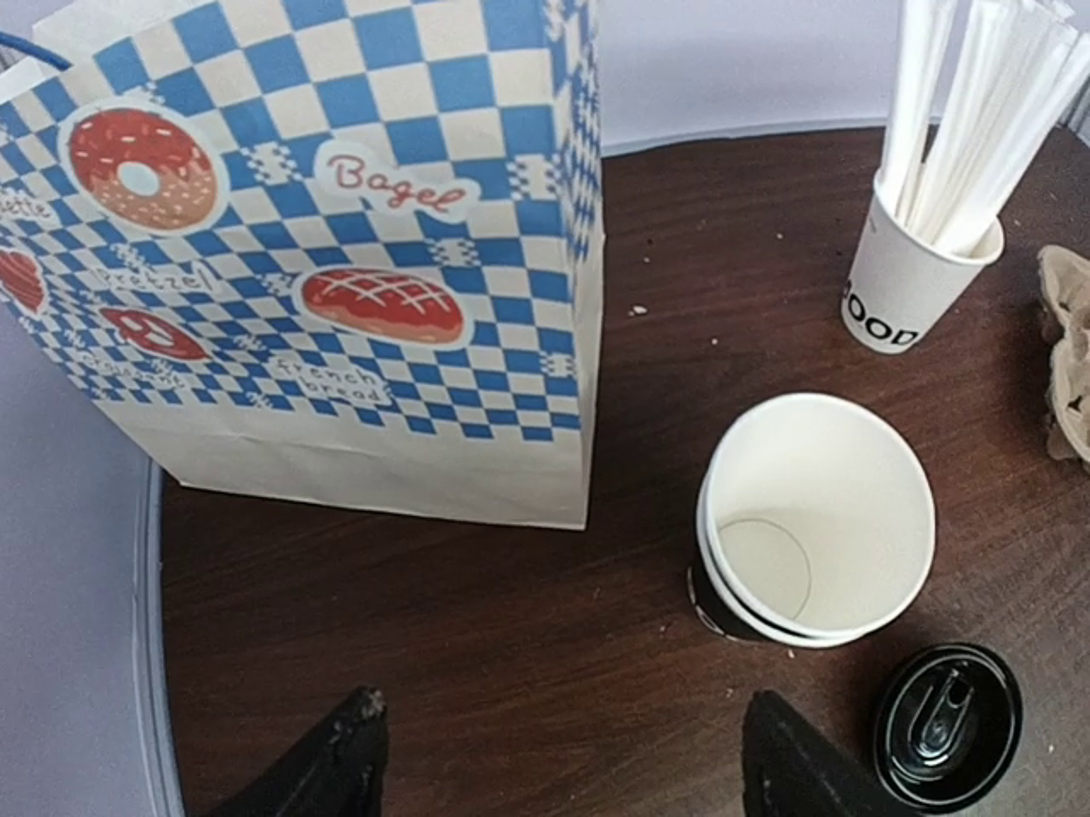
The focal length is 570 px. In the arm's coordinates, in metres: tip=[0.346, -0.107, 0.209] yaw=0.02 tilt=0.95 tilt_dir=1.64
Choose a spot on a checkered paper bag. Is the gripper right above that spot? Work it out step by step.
Checkered paper bag: pixel (300, 225)
Spot straight below the gripper: (591, 724)
Error right in the picture: about -0.070 m
Error up in the picture: about 0.112 m
Picture right, in the arm's axes = (cos(yaw), sin(yaw)) = (cos(0.02), sin(0.02)) = (1.000, 0.020)
Picture up, in the arm's axes = (-sin(yaw), cos(yaw)) = (-0.020, 1.000)
Move = error right * picture right + error up * picture up = -0.070 * (1.000, 0.020) + 0.112 * (-0.020, 1.000) = (-0.072, 0.111) m
Goal = tip + move = (0.346, -0.107) + (-0.072, 0.111) = (0.274, 0.004) m
Distance to move = sqrt((-0.072)^2 + 0.111^2) = 0.132 m
Lined up (within 0.02 m)? 0.132 >= 0.02, so no
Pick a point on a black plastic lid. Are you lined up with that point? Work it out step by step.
Black plastic lid: pixel (947, 722)
Spot straight below the gripper: (591, 724)
Error right in the picture: about 0.188 m
Error up in the picture: about -0.022 m
Picture right, in the arm's axes = (cos(yaw), sin(yaw)) = (cos(0.02), sin(0.02)) = (1.000, 0.020)
Picture up, in the arm's axes = (-sin(yaw), cos(yaw)) = (-0.020, 1.000)
Move = error right * picture right + error up * picture up = 0.188 * (1.000, 0.020) + (-0.022) * (-0.020, 1.000) = (0.188, -0.018) m
Goal = tip + move = (0.346, -0.107) + (0.188, -0.018) = (0.534, -0.125) m
Distance to move = sqrt(0.188^2 + (-0.018)^2) = 0.189 m
Lined up (within 0.02 m)? 0.189 >= 0.02, so no
